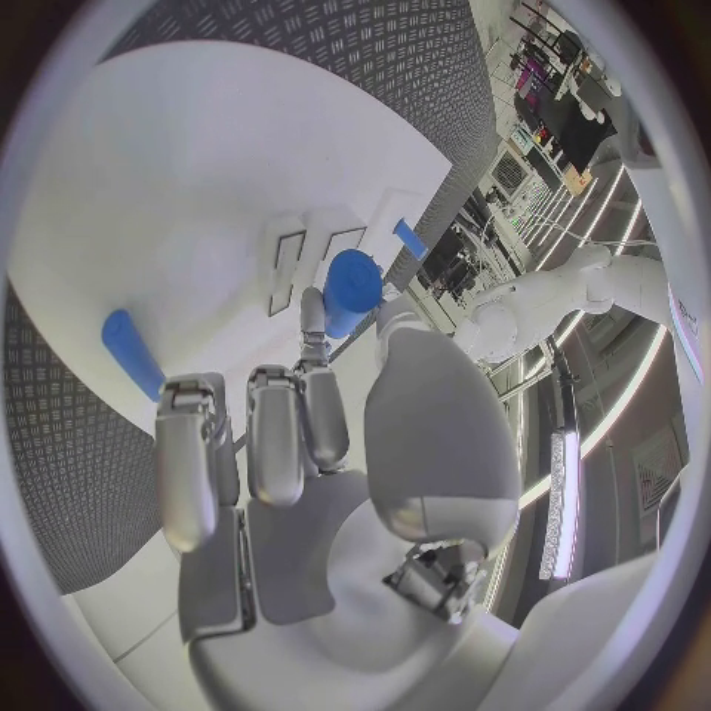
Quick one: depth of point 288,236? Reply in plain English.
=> Roughly 9.5 centimetres.
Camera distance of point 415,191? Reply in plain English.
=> Maybe 19.6 centimetres.
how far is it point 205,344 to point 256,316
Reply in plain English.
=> I'd say 4.2 centimetres.
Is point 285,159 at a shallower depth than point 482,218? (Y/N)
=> Y
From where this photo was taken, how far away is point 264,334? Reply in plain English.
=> The depth is 16.6 centimetres.
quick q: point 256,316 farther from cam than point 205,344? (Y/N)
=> Y
